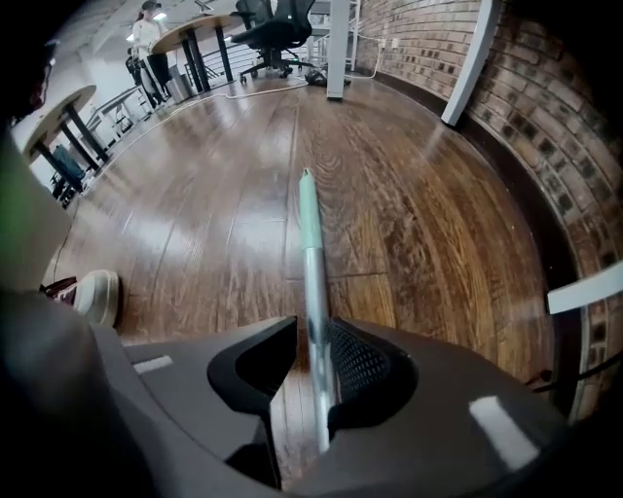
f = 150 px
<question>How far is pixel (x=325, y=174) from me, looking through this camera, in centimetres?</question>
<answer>19.5 cm.</answer>
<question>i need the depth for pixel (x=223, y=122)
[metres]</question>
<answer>0.310 m.</answer>
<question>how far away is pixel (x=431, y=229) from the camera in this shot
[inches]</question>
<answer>6.2 in.</answer>
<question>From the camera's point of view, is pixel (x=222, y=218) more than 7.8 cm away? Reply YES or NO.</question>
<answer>YES.</answer>
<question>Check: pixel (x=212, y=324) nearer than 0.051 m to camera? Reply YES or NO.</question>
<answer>NO.</answer>
